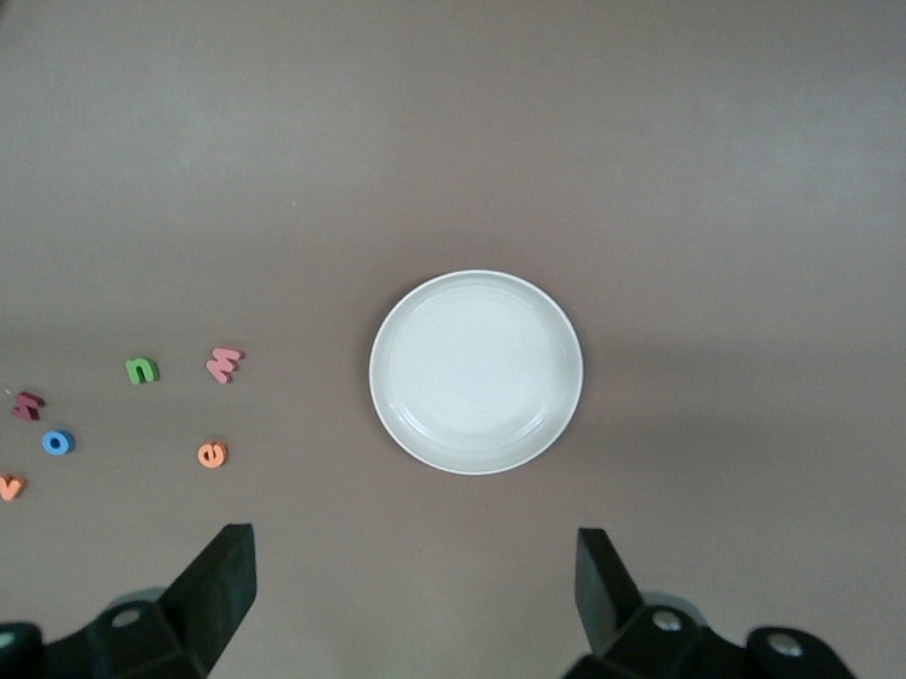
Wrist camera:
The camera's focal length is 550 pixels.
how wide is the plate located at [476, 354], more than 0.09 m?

Yes.

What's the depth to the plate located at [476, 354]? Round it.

It's 0.53 m away.

